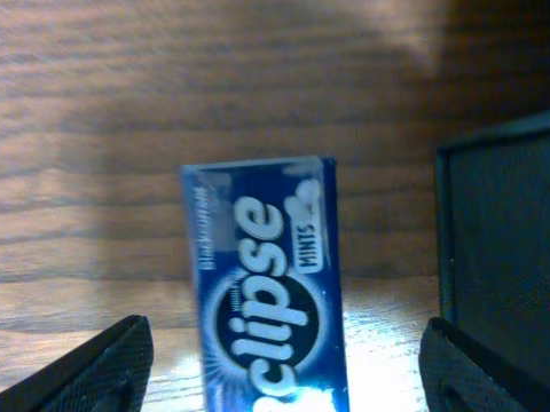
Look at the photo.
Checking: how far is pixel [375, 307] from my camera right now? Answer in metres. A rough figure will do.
0.12 metres.
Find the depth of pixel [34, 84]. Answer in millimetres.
111 millimetres.
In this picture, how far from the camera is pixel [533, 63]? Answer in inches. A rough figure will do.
4 inches.
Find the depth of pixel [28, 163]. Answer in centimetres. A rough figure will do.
11 centimetres.
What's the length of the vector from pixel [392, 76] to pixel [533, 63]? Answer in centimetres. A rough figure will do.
4 centimetres.
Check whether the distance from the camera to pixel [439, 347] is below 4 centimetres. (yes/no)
No.
